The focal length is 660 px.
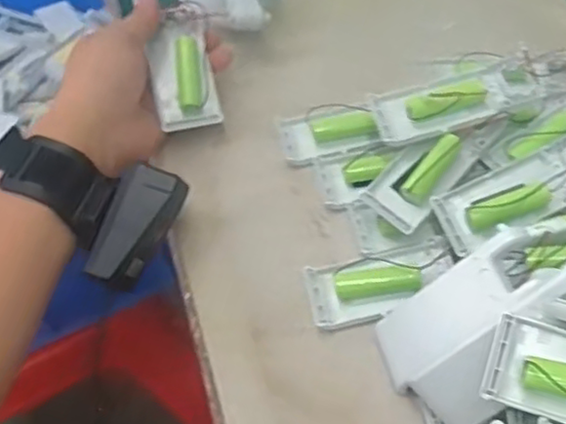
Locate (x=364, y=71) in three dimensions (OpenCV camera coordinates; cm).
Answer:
(6.6, -11.1, 51.5)

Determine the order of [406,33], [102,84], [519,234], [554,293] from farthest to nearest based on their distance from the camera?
[406,33], [102,84], [519,234], [554,293]

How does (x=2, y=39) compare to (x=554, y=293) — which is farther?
(x=2, y=39)

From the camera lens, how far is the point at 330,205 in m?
0.417

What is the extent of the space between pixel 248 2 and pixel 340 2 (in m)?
0.101

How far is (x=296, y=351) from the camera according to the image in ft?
1.229

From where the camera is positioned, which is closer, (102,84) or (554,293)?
(554,293)

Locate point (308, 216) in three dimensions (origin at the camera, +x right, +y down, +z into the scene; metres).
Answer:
(0.018, 0.003, 0.421)

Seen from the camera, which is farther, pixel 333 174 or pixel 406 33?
pixel 406 33

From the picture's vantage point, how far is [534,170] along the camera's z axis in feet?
1.250

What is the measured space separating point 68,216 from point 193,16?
16.7cm

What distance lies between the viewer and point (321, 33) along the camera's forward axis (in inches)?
20.94

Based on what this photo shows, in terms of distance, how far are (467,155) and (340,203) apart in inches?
3.36

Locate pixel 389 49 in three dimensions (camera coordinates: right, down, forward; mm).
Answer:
(87, -131, 521)

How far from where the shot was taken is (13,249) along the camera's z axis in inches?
13.94

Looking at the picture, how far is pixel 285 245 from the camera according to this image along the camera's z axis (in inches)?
16.33

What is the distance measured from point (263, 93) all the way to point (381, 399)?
250mm

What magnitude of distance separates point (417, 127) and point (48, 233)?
215 mm

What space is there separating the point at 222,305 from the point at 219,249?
0.128 feet

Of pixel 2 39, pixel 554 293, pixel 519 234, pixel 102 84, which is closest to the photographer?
pixel 554 293

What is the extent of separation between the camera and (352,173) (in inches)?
16.74

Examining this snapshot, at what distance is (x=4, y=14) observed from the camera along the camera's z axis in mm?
824

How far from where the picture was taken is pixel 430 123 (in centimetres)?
39.9
